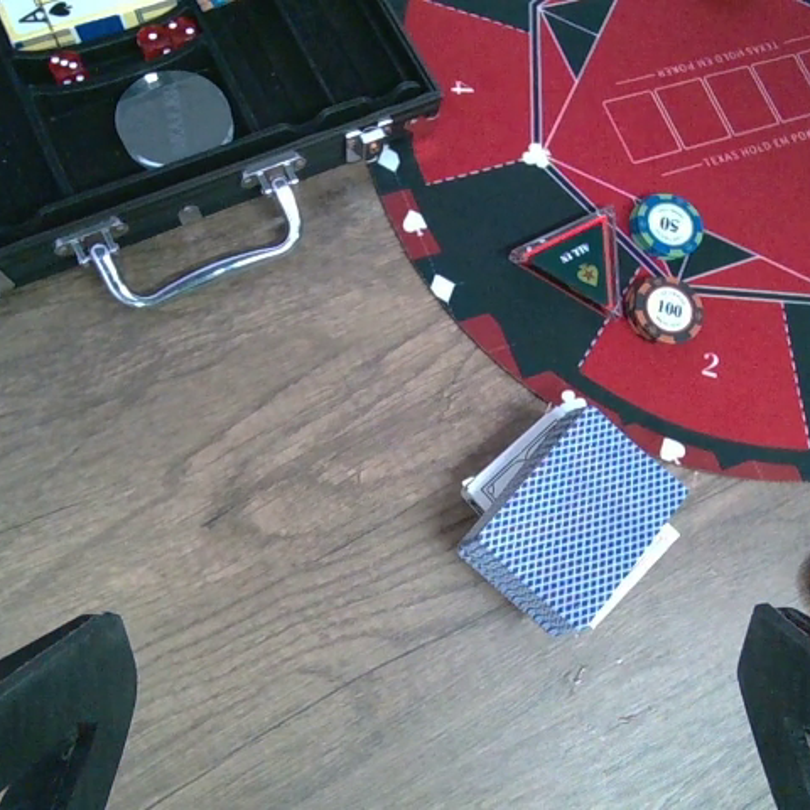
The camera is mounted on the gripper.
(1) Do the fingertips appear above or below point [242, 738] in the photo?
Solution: Above
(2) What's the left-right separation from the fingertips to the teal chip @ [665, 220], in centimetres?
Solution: right 13
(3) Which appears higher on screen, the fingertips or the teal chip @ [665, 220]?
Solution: The teal chip @ [665, 220]
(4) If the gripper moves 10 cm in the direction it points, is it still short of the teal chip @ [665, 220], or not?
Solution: Yep
